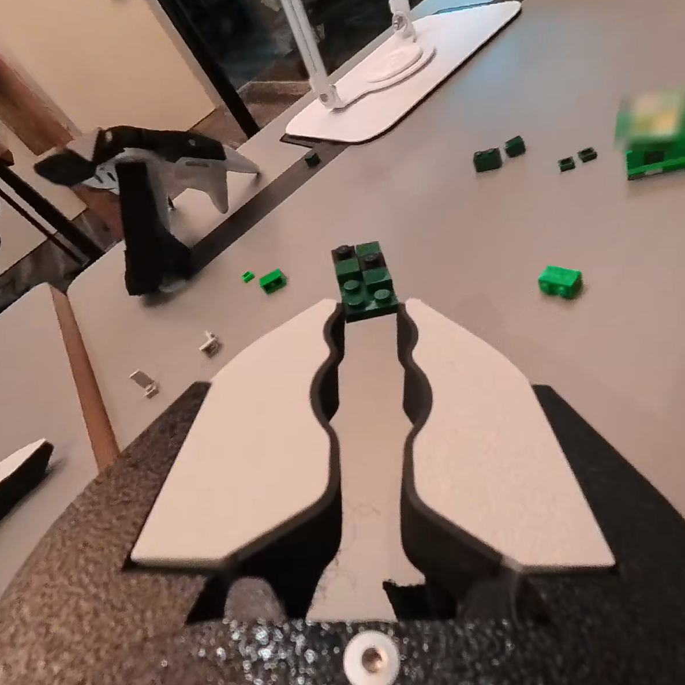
### Please report the distance between the lens and the point at column 109, row 266. Measure in m.
0.49 m

### What distance separates the point at column 113, row 99 from the point at column 124, row 9, in m?
0.55 m

### Check whether the distance from the camera to the point at column 157, row 83 exceeds 7.2 m. Yes or no?
no

### Does the point at column 11, row 16 appear closer to the camera than the point at column 308, row 286 in this picture? Yes or no?
no

### Estimate the true distance between the point at column 109, row 266 and the point at column 11, row 16. Measure in m.
3.44 m

### farther from camera: the point at column 113, row 99 or the point at column 223, row 354?
the point at column 113, row 99

### How far would I have to move to get from the point at column 223, row 354 to the point at column 308, row 286 in a straight line, in m?
0.07 m

